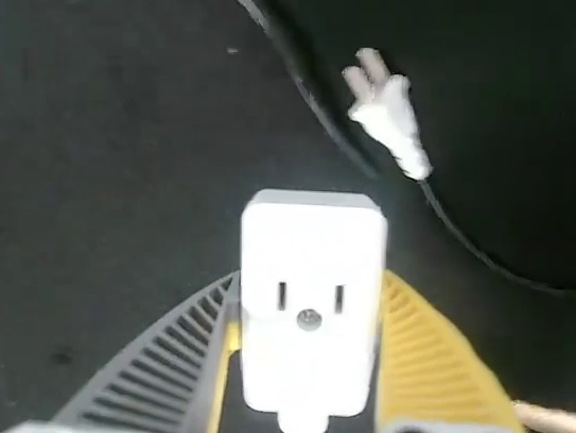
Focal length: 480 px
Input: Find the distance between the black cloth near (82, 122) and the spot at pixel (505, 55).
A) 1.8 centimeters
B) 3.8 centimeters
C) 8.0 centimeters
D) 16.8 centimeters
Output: D)
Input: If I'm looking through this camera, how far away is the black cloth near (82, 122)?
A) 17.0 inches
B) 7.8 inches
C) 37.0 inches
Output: B)
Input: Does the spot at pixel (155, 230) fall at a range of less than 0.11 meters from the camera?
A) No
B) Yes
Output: A)
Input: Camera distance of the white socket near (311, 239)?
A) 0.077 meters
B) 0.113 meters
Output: B)
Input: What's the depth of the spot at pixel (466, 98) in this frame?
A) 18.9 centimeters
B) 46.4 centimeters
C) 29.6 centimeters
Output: A)
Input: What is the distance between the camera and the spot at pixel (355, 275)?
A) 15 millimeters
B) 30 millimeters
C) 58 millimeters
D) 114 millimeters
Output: D)
